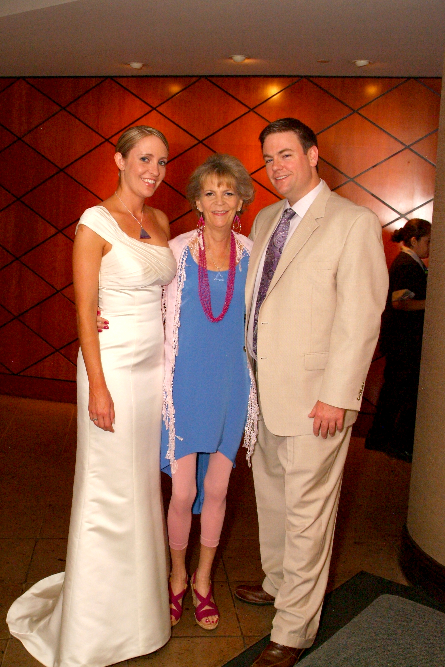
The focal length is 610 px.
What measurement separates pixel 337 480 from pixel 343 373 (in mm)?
449

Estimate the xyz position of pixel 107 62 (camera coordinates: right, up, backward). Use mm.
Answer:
(-916, 2159, -4867)

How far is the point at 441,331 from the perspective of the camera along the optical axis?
2.59m

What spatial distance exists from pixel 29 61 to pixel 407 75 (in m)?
3.03

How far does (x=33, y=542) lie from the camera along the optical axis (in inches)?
119

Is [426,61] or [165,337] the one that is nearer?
[165,337]

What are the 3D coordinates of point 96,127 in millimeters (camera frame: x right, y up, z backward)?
(-1101, 1802, -5345)

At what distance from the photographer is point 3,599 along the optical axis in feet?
8.30

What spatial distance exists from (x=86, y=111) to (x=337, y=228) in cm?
400

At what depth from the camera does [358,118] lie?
5003 millimetres

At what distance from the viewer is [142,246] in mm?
2172

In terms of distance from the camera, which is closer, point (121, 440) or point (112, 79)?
point (121, 440)

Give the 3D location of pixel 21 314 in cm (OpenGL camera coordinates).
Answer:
(-186, 18, -567)

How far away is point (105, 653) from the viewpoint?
2134 mm

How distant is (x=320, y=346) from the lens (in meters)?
2.10

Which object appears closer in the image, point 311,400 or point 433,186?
point 311,400

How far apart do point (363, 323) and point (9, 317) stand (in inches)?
175

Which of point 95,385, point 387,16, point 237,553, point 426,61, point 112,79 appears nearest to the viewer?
point 95,385

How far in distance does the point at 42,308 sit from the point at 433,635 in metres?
4.77

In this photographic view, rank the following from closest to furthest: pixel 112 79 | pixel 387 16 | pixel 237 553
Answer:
pixel 237 553 → pixel 387 16 → pixel 112 79

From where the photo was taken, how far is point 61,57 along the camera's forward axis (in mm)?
4765

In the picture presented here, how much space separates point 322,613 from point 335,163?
3.66 metres

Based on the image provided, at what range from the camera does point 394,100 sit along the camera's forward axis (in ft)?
16.2
